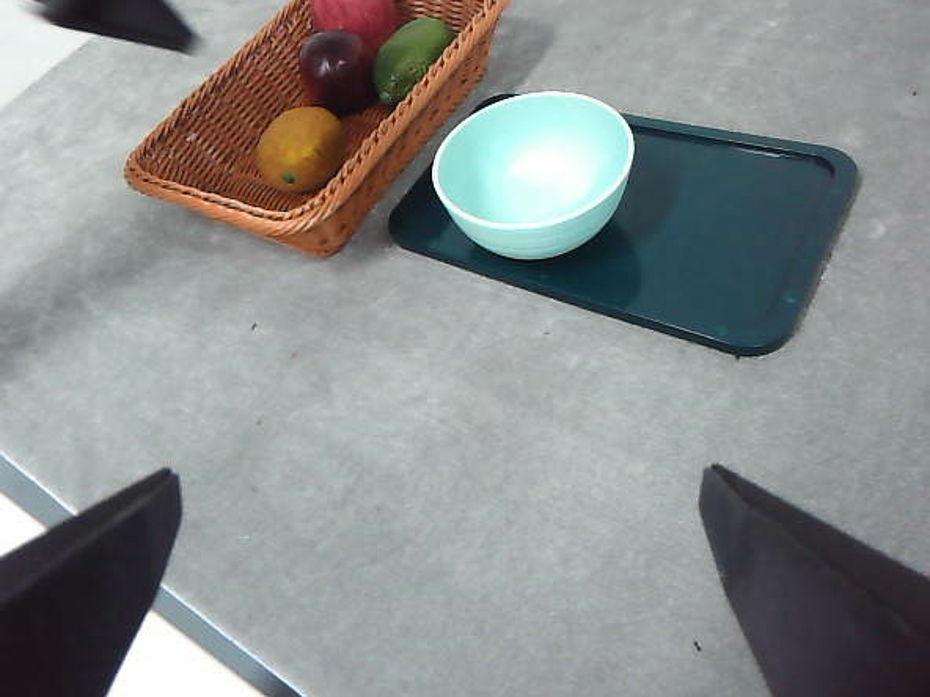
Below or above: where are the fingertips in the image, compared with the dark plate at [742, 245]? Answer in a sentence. In the image, the fingertips are below the dark plate at [742, 245].
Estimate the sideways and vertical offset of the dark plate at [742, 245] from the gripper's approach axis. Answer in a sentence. To center the dark plate at [742, 245] on the tool axis, the gripper moves 17.6 cm right and 3.7 cm down.
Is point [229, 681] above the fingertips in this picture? No.
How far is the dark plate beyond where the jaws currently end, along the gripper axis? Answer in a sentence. The forward offset of the dark plate from the gripper's fingertips along the tool axis is 29.7 cm.
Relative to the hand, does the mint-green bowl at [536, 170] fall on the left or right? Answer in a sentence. The mint-green bowl lies to the gripper's right.
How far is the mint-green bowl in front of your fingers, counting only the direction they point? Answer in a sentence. Along the gripper's pointing direction, the mint-green bowl lies ahead of the fingertips by 37.2 cm.
